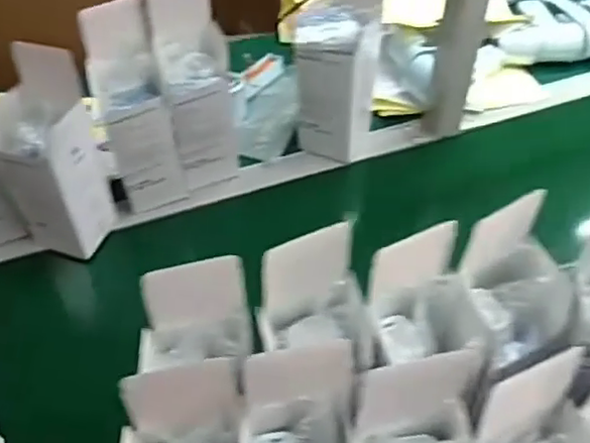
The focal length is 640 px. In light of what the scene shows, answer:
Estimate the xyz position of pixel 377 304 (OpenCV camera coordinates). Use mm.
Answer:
(60, 60, 481)

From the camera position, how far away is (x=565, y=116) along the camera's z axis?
3.887 ft

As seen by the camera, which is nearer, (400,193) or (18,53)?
(18,53)

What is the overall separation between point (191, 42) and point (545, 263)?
0.432 m

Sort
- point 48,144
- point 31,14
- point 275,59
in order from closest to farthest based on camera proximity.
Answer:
1. point 48,144
2. point 275,59
3. point 31,14

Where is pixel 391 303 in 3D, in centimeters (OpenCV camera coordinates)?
(7.1, 6.0, 48.5)

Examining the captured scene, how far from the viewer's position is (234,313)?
1.541ft

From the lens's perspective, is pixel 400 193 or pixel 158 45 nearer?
pixel 158 45

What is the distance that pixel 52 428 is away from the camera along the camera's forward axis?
3.000 ft

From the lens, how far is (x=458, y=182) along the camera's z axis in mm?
1171

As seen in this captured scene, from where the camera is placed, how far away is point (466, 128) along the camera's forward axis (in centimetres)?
89.9

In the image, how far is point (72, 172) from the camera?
0.668 m

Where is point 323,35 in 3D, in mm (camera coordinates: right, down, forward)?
(32, -214, 741)

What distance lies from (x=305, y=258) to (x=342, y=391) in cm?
9.6

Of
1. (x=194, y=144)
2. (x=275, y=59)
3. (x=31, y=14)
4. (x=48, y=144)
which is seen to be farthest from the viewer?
(x=31, y=14)

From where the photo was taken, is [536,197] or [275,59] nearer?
[536,197]

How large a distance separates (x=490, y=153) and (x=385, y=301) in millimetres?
780

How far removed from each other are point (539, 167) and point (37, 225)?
0.884 metres

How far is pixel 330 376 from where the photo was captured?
0.436 meters

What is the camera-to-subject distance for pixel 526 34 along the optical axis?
0.938 meters

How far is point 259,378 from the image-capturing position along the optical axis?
42.4cm

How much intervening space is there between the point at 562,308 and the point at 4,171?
22.36 inches

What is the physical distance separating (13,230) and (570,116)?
0.957 metres
